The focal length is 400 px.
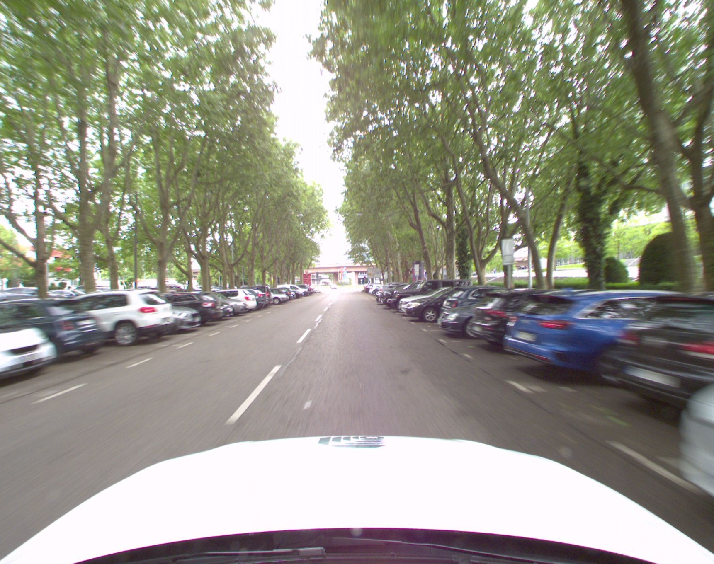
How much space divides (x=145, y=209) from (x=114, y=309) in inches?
1503

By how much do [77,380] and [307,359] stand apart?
421 centimetres

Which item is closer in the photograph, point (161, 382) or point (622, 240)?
point (161, 382)

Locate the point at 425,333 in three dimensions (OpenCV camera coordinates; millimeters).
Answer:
(2123, 1602, 12648)

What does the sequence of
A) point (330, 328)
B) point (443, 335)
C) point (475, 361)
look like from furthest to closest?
1. point (330, 328)
2. point (443, 335)
3. point (475, 361)

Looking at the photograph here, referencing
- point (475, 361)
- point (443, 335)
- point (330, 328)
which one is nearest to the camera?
point (475, 361)

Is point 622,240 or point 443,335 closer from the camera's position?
point 443,335

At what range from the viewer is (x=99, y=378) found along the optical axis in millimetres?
7183

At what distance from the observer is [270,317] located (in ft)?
66.4

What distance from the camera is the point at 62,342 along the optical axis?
29.2ft

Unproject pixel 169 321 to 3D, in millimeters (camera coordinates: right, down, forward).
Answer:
(-5928, 1243, 12544)

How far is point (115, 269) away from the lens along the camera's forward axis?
29898 millimetres

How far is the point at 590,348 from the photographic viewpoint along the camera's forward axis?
6.17 meters

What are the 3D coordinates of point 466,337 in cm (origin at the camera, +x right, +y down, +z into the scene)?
(314, 157, 1167)

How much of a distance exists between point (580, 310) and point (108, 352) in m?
11.2

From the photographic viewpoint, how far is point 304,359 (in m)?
8.37

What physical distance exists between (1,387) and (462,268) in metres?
48.6

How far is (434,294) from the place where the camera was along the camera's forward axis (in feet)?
62.4

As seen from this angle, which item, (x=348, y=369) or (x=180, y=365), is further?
(x=180, y=365)

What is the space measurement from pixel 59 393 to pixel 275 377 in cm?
336

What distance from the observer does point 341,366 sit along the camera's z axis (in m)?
7.59

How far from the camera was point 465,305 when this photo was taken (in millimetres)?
13808

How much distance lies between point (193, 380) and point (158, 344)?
6011 millimetres
